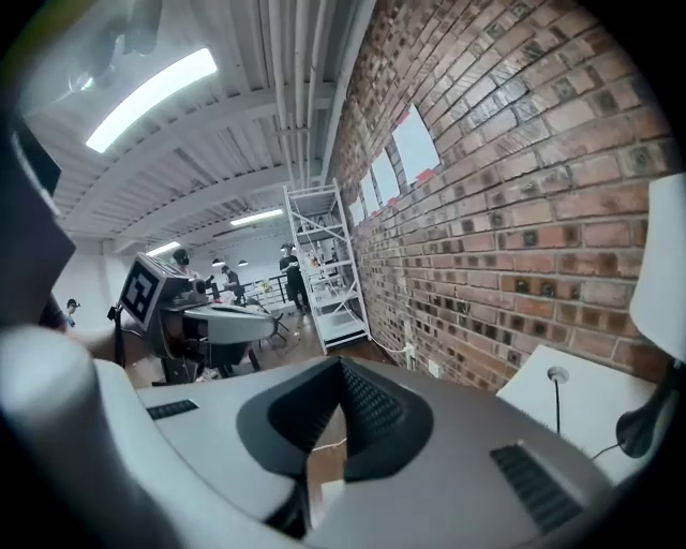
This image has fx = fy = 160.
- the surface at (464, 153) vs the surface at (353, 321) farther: the surface at (353, 321)
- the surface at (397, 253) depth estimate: 94 cm
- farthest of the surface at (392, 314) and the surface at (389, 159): the surface at (392, 314)
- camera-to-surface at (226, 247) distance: 363 cm
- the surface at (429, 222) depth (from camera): 62 cm
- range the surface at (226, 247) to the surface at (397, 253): 428 cm
